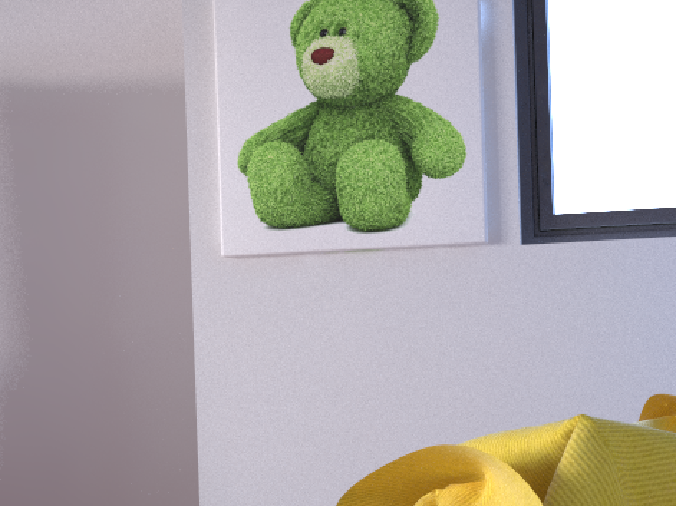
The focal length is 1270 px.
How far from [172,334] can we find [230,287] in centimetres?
45

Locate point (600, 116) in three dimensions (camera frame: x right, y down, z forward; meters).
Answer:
(0.43, -0.22, 2.12)

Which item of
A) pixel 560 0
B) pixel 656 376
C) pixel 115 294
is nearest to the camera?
pixel 656 376

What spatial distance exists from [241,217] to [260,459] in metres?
0.41

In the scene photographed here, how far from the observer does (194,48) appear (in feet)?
7.27

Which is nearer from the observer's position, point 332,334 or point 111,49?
point 332,334

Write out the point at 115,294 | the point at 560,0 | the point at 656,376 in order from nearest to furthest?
the point at 656,376 → the point at 560,0 → the point at 115,294

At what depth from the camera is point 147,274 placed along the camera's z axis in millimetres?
2601

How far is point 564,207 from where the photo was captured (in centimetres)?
212

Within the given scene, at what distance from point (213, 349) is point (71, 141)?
0.71 m

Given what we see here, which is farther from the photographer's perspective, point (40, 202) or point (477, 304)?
point (40, 202)

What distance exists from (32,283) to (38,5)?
583 mm

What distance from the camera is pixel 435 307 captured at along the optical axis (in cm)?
210

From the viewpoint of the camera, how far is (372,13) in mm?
2134

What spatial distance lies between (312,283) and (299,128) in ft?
0.85

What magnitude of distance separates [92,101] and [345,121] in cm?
74

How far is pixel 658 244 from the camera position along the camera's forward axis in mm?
2025

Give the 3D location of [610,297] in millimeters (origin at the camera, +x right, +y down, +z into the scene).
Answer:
(431, 72, 2036)

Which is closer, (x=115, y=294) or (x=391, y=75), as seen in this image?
(x=391, y=75)

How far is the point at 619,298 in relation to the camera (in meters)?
2.03

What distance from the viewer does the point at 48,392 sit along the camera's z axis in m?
2.64

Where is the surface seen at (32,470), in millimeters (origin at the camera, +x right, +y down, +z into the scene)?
(-646, 460, 2633)

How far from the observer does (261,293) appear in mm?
2163
